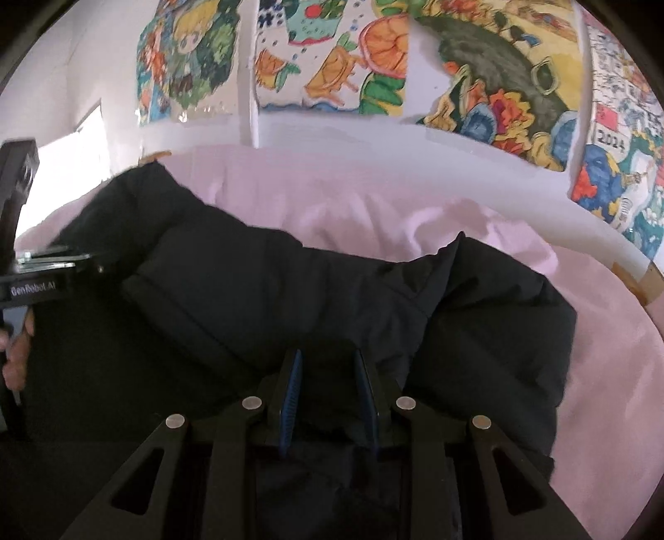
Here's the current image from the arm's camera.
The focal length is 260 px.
- What's the z-distance of the spot at x=477, y=192 from the camera, in mm?
- 314 mm or so.
- Between the spot at x=322, y=270 and the spot at x=478, y=180, which is nearer the lens?
- The spot at x=322, y=270 sits closer.
- Estimate the camera's range to the spot at x=401, y=327. Answer in mm.
- Maybe 131 mm.
- Please tell me the depth of the spot at x=198, y=316 as seen from the camera. Answer in mm.
- I'd estimate 121 mm.
- Depth estimate for the spot at x=261, y=362, please. Answer in mm.
- The depth is 123 mm.
- If you stretched a string from the spot at x=477, y=192 straight to the spot at x=198, y=316, how long would it be, in mm?
- About 379 mm, straight-line.
- What's the 3D distance the spot at x=261, y=362 to the spot at x=478, y=180, in mm?
- I get 365 mm.
- For this image, determine the depth of the spot at x=350, y=326. Answer in mm.
- Around 125 mm.
